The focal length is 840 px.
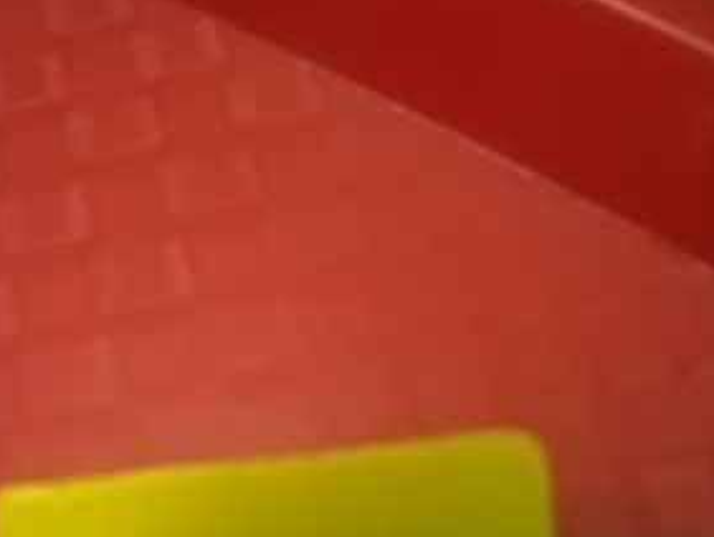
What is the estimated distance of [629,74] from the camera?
0.256 ft

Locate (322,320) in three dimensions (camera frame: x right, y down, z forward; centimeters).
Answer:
(-0.3, 0.5, 8.2)

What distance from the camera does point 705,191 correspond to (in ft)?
0.269

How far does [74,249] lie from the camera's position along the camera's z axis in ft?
0.269

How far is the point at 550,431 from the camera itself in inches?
3.15

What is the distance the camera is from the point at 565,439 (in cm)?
8.0

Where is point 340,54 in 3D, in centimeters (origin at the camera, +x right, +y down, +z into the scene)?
(-0.2, -2.2, 9.0)

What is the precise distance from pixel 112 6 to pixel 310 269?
3.7 cm

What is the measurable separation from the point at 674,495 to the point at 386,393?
1.15 inches

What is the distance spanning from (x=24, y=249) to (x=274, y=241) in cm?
2.5

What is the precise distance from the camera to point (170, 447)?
2.98 inches

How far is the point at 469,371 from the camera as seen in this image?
8.1cm

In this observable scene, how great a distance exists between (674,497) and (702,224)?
1.05 inches

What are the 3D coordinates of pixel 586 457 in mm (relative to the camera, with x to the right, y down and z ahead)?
(22, 18, 79)

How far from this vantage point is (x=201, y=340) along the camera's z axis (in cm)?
8.0

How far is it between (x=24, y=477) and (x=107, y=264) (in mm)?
22

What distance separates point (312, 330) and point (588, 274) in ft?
0.093

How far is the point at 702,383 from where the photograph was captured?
0.274 feet
